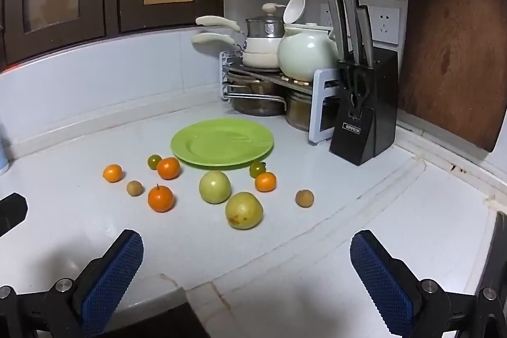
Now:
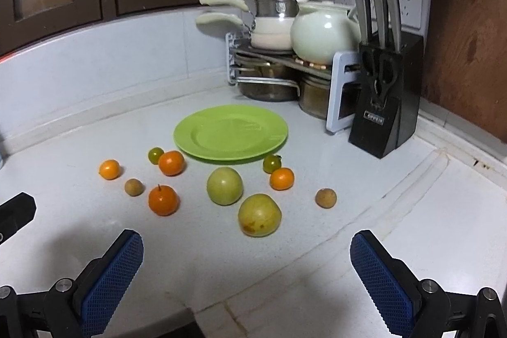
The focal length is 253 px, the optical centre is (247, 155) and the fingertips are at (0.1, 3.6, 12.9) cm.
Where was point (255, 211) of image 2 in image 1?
[239, 206]
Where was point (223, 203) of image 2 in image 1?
[213, 202]
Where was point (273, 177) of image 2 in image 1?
[258, 180]
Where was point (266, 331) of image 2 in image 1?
[247, 306]
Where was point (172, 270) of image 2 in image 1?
[166, 257]
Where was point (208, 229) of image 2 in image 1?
[199, 223]
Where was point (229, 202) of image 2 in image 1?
[219, 201]
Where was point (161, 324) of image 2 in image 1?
[156, 302]
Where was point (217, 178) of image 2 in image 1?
[208, 180]
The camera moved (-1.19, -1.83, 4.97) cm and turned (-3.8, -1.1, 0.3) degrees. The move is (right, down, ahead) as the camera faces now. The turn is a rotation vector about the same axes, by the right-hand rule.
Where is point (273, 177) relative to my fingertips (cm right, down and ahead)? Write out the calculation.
Same point in image 1: (258, 180)
Lens distortion: small
Without the rotation = (258, 180) rotated by (3.8, 1.1, -0.3) degrees = (263, 163)
Disparity in y = 163 − 177 = -14 px
Pixels from centre = 163 − 155 = 8 px
Depth = (focal length × move down − pixels from centre × move ahead) ÷ disparity = (253 × (-1.83) − 8 × 4.97) ÷ (-14) = (-462.99 − 39.76) ÷ (-14) = -502.75 ÷ (-14) = 35.9 cm
Right of the camera = (x − centre x) × depth ÷ focal length = (273 − 247) × 35.9 ÷ 253 = 3.7 cm
Down from the camera = (y − centre y) × depth ÷ focal length = (177 − 155) × 35.9 ÷ 253 = 3.1 cm
Offset = (right, down, depth) − fingertips = (3.7, 3.1, 35.9) − (0.1, 3.6, 12.9) = (3.6, -0.5, 23.0) cm
Between the fingers? no
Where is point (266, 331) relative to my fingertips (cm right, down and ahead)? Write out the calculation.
Same point in image 1: (247, 306)
Lens distortion: too large to triangulate
Depth ≈ 19.0 cm
Right of the camera ≈ 1.7 cm
Down from the camera ≈ 16.1 cm
Offset = (right, down, depth) − fingertips = (1.7, 16.1, 19.0) − (0.1, 3.6, 12.9) = (1.6, 12.5, 6.1) cm
Between the fingers? no
